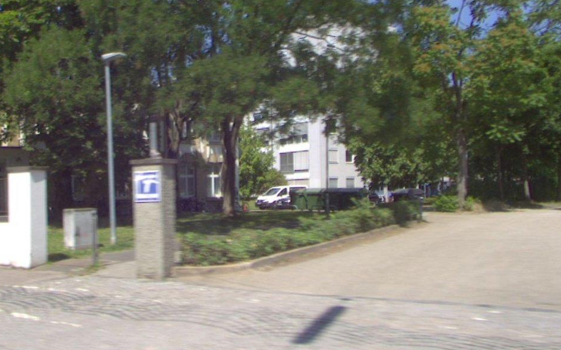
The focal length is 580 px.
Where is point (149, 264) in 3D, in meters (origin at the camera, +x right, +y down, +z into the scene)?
(-2.19, 1.44, 9.55)

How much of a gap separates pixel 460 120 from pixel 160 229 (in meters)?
27.7

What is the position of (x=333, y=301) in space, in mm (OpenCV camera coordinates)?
(688, 1652, 8134)

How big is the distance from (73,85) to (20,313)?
470 inches

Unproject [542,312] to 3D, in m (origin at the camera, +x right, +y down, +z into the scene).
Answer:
(3.04, 1.58, 7.56)

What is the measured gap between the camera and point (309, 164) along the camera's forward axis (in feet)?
220

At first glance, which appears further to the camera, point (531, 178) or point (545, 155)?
point (531, 178)

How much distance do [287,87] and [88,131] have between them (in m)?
7.63

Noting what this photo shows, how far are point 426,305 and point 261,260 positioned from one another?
3878 mm

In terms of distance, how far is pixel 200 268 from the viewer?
9865mm

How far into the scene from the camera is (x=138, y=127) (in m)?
17.8

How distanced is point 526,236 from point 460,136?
1458cm

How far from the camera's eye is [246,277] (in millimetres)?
9728

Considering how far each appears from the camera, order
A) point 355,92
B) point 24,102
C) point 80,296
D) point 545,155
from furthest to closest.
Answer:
point 545,155 → point 355,92 → point 24,102 → point 80,296

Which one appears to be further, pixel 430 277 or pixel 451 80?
pixel 451 80

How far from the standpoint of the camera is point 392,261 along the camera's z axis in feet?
41.1

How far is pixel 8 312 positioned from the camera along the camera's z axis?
7.03 metres

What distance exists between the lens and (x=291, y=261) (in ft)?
39.1

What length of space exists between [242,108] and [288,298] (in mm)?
8015

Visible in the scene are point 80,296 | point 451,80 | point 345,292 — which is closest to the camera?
point 80,296

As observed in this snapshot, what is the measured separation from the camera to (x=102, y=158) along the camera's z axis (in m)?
19.3

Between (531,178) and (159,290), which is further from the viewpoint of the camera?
(531,178)

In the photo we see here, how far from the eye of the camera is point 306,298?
27.5ft
